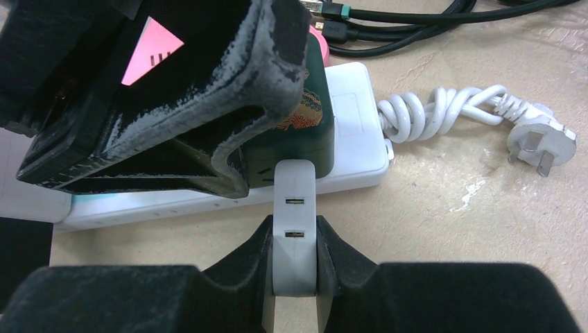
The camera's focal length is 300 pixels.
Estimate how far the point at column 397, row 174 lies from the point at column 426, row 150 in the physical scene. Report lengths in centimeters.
approximately 2.6 cm

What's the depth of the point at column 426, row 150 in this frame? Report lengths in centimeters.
approximately 20.3 cm

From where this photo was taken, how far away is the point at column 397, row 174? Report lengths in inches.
approximately 7.9 in

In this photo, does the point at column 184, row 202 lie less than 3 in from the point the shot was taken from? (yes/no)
no

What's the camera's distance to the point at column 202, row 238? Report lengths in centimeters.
approximately 20.7 cm

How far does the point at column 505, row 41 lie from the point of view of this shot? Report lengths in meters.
approximately 0.217 m

